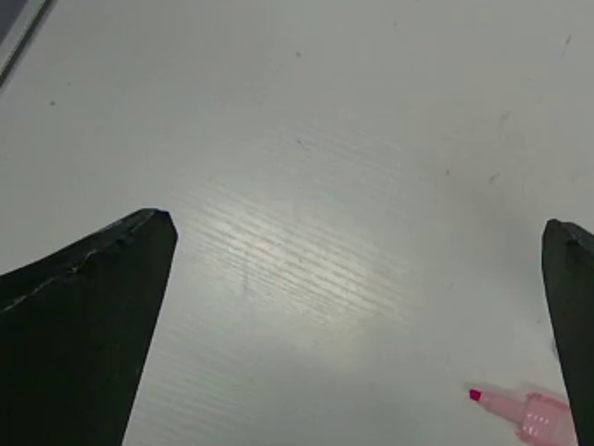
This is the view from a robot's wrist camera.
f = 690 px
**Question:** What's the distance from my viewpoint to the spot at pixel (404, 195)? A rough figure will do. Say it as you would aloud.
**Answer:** four hundred three millimetres

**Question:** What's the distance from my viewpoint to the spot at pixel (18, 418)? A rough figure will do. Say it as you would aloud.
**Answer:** ninety-eight millimetres

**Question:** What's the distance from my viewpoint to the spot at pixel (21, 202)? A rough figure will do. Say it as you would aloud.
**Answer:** four hundred twelve millimetres

